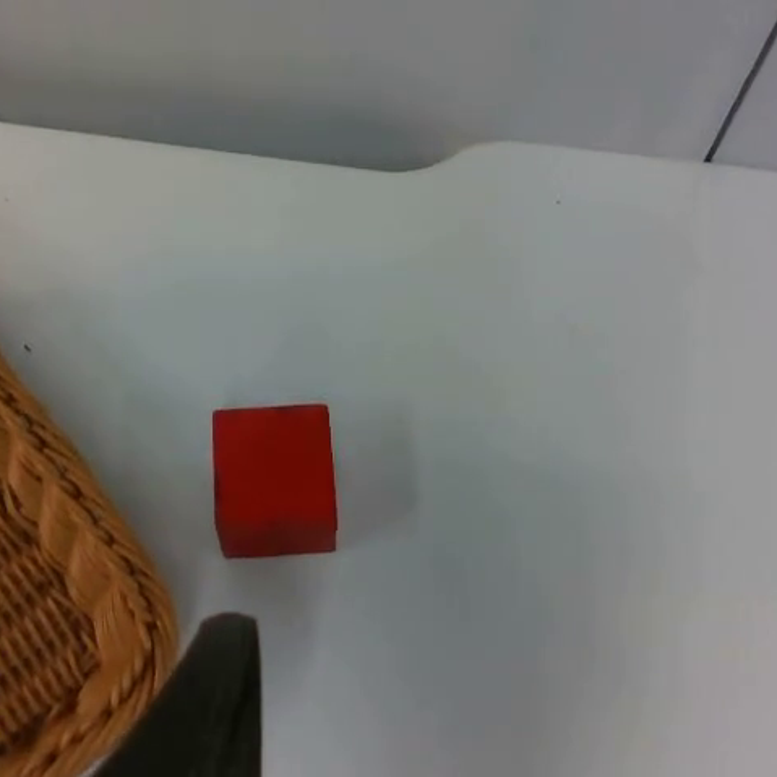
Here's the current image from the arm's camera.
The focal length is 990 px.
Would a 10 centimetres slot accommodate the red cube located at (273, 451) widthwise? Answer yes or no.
yes
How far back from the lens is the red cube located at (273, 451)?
39.2 centimetres
